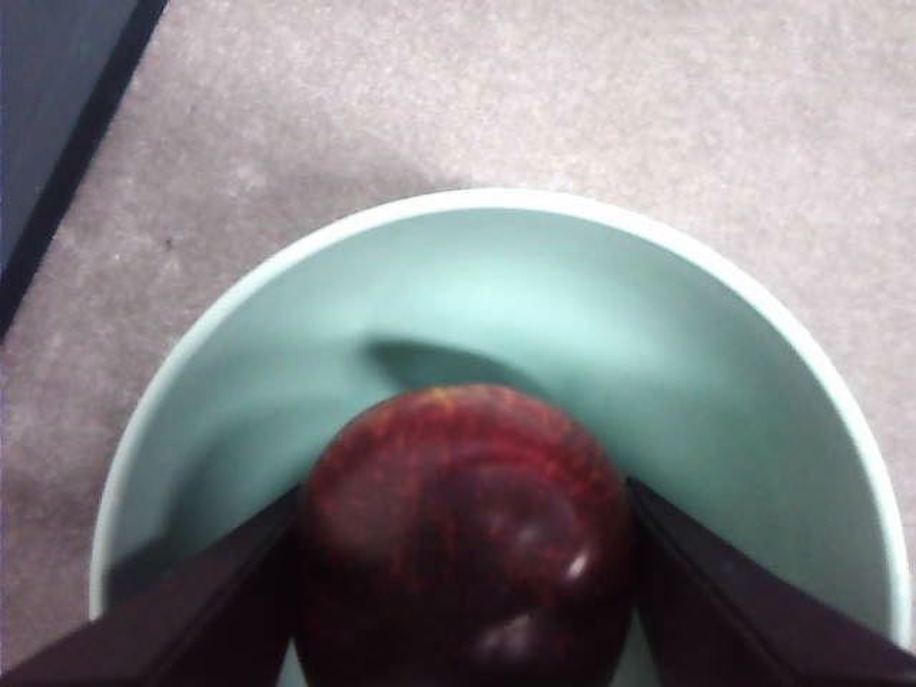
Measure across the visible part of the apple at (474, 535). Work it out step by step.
True size: about 5.3 cm
Edge pixels: (299, 535), (633, 535)
Size in the image = 633 - 299 = 334 px
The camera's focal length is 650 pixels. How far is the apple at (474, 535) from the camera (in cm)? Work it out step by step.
Distance from the camera = focal length * true size / size in the image = 650 * 5.3 / 334 = 10.3 cm
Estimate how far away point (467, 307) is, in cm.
13.7
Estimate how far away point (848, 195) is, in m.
0.160
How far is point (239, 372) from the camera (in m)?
0.117
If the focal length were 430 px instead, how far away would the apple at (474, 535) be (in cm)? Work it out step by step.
Distance from the camera = focal length * true size / size in the image = 430 * 5.3 / 334 = 6.8 cm
